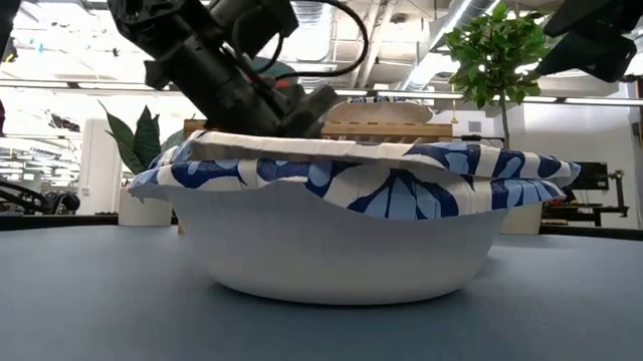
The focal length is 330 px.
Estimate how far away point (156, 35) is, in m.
0.309
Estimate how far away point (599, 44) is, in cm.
28.4
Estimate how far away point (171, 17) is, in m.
0.310
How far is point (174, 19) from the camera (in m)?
0.315
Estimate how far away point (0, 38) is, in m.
0.384
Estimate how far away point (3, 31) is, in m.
0.385
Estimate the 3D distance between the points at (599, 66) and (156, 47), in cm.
44.8
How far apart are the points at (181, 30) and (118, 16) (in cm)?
5.6
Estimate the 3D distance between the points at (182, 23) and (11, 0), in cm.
23.9
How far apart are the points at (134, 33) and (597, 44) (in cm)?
41.8
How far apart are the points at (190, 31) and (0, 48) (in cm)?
24.7
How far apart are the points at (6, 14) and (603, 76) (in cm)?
66.2
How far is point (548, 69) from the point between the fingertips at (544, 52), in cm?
2.3
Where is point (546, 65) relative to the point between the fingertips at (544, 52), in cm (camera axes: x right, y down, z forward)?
1.4, 0.5, 1.8
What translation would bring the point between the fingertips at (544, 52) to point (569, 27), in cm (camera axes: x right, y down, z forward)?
0.3, -1.0, -2.4
